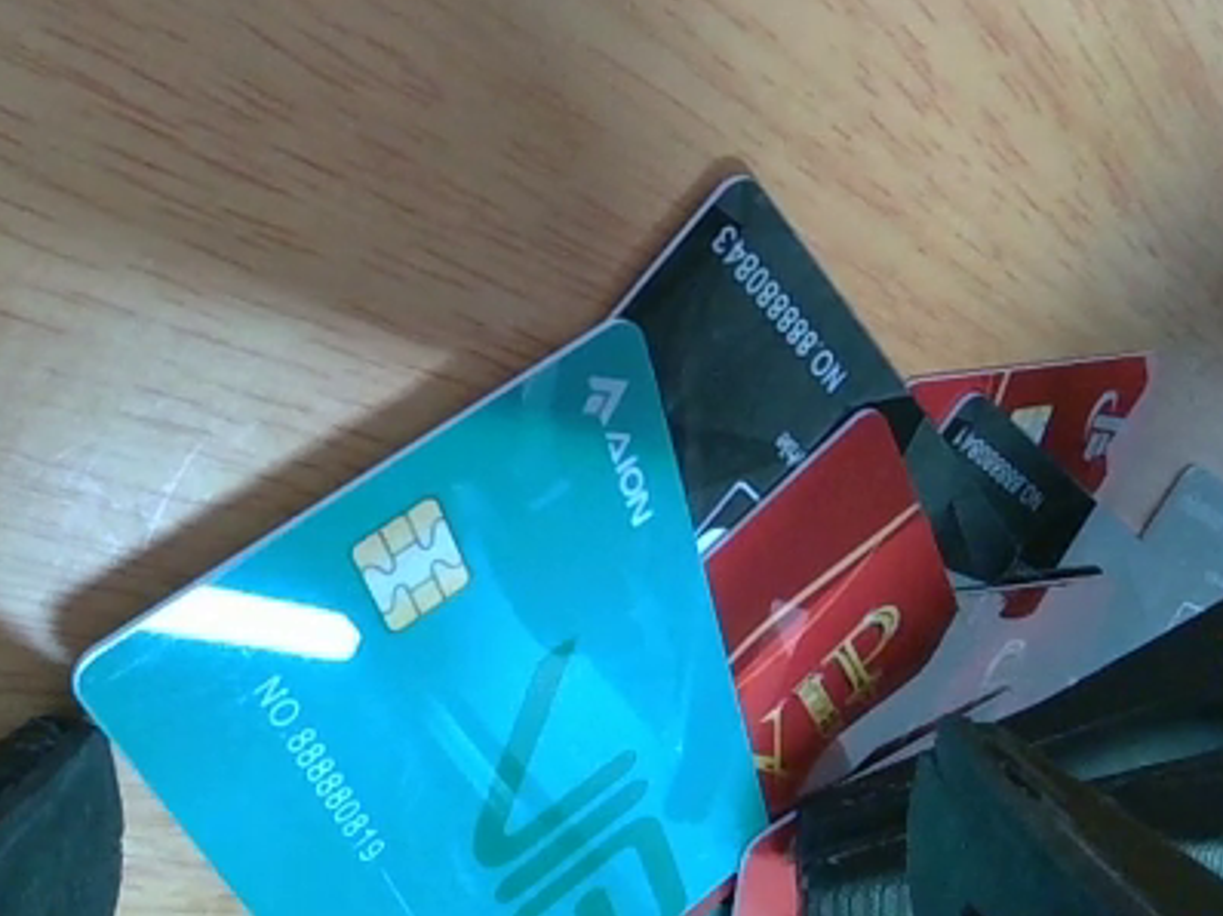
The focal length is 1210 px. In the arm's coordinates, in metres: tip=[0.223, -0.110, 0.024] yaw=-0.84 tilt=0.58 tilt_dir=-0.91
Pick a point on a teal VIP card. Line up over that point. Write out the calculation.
Teal VIP card: at (440, 730)
Where the gripper would land: (409, 660)
Offset right in the picture: about 0.003 m
Offset up in the picture: about -0.009 m
Picture right, in the arm's axes = (cos(yaw), sin(yaw)) = (cos(-0.84), sin(-0.84)) = (0.667, -0.745)
Picture up, in the arm's axes = (-sin(yaw), cos(yaw)) = (0.745, 0.667)
Move = offset right * picture right + offset up * picture up = 0.003 * (0.667, -0.745) + (-0.009) * (0.745, 0.667) = (-0.005, -0.008) m
New position = tip + move = (0.223, -0.110) + (-0.005, -0.008) = (0.218, -0.118) m
Distance to move = sqrt((-0.005)^2 + (-0.008)^2) = 0.009 m
Lined up to begin with (within 0.02 m)? 0.009 < 0.02, so yes
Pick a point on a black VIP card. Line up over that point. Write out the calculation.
Black VIP card: at (763, 355)
Where the gripper would land: (409, 660)
Offset right in the picture: about 0.039 m
Offset up in the picture: about 0.021 m
Picture right, in the arm's axes = (cos(yaw), sin(yaw)) = (cos(-0.84), sin(-0.84)) = (0.667, -0.745)
Picture up, in the arm's axes = (-sin(yaw), cos(yaw)) = (0.745, 0.667)
Move = offset right * picture right + offset up * picture up = 0.039 * (0.667, -0.745) + 0.021 * (0.745, 0.667) = (0.042, -0.015) m
New position = tip + move = (0.223, -0.110) + (0.042, -0.015) = (0.265, -0.125) m
Distance to move = sqrt(0.042^2 + (-0.015)^2) = 0.045 m
Lined up to begin with (within 0.02 m)? 0.045 >= 0.02, so no
